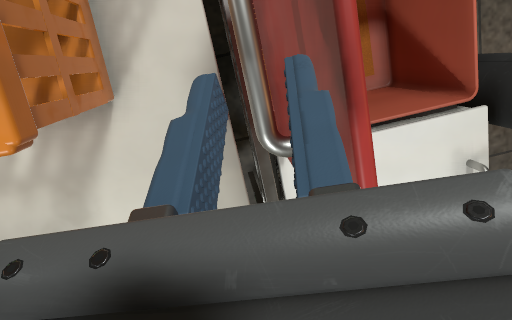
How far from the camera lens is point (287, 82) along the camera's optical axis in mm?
128

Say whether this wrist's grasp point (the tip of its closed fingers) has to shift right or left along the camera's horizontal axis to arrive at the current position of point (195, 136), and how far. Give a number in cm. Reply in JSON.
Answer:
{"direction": "left", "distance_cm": 2.0}

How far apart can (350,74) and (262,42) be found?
0.312 m

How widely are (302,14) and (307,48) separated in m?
0.019

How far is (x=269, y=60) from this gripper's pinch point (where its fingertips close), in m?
0.275

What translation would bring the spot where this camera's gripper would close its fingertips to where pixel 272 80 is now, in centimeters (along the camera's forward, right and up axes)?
(27.7, 2.1, 6.5)

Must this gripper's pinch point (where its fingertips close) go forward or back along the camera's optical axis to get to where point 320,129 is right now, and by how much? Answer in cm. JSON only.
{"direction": "back", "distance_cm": 4.8}

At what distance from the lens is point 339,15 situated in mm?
147

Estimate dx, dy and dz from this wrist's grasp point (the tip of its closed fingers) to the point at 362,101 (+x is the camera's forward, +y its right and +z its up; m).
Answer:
(0.005, 0.048, -0.006)

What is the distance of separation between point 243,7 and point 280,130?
11.84 inches

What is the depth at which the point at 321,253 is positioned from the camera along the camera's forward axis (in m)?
0.060

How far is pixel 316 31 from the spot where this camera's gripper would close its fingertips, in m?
0.056

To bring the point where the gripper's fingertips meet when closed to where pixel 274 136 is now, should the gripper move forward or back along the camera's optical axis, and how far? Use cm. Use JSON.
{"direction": "forward", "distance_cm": 3.7}

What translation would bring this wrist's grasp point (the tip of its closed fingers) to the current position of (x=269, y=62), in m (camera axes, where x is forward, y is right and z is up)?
(0.266, 0.017, 0.084)

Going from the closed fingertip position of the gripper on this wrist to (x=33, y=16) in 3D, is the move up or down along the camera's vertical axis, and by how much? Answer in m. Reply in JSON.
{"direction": "up", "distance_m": 0.066}

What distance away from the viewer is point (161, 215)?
8.9 centimetres

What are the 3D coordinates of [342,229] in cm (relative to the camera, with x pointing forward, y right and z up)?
(6.3, 1.5, -1.2)

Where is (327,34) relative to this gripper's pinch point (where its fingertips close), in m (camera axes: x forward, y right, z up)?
(0.013, 0.034, 0.027)

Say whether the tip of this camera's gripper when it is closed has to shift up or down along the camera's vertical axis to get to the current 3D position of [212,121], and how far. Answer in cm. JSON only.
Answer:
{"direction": "down", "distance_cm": 1.8}

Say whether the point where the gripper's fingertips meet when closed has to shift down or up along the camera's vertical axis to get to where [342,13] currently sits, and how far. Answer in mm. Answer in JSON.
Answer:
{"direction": "up", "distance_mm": 29}
